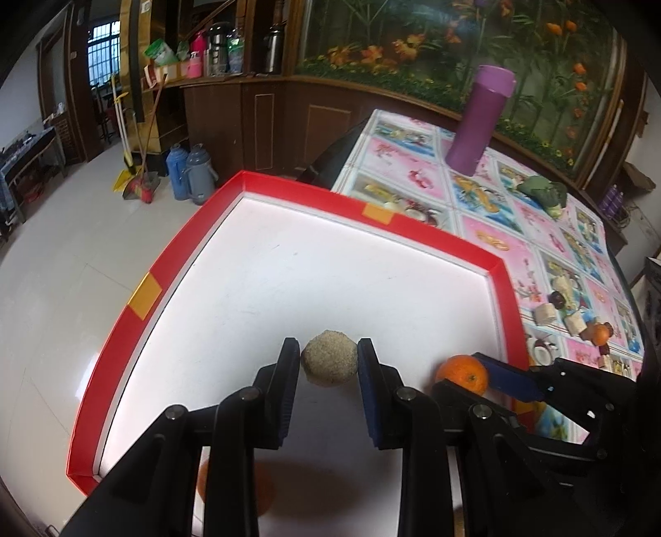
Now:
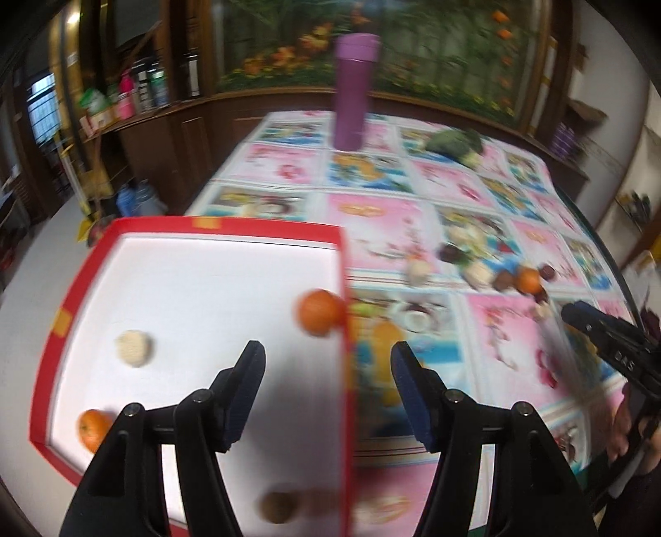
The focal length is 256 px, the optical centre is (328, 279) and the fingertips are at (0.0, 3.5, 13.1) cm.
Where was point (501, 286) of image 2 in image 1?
[585, 335]
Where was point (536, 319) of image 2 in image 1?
[600, 368]
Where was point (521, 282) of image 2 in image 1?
[597, 336]
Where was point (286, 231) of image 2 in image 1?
[455, 248]
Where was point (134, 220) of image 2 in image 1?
[263, 180]
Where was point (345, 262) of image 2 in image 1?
[511, 295]
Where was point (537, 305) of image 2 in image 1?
[602, 356]
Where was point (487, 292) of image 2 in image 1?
[576, 338]
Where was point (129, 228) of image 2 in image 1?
[255, 187]
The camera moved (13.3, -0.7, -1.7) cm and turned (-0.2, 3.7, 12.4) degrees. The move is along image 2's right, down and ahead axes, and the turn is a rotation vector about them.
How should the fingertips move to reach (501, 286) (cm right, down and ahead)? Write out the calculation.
Match in image 1: (585, 335)
Lens distortion: too large to triangulate
Estimated depth ≈ 22.2 cm
Right of the camera ≈ 18.0 cm
Down from the camera ≈ 0.6 cm
From the fingertips = (right, down, depth) - fingertips = (18.0, 0.6, 22.2) - (0.0, 3.5, 13.1) = (18.0, -2.9, 9.1) cm
Would closing now pinch that exact spot? no
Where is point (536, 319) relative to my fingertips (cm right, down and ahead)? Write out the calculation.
Match in image 1: (600, 368)
Lens distortion: too large to triangulate
Estimated depth ≈ 20.5 cm
Right of the camera ≈ 22.5 cm
Down from the camera ≈ 4.3 cm
From the fingertips = (right, down, depth) - fingertips = (22.5, 4.3, 20.5) - (0.0, 3.5, 13.1) = (22.5, 0.8, 7.4) cm
Would closing now pinch that exact spot? no
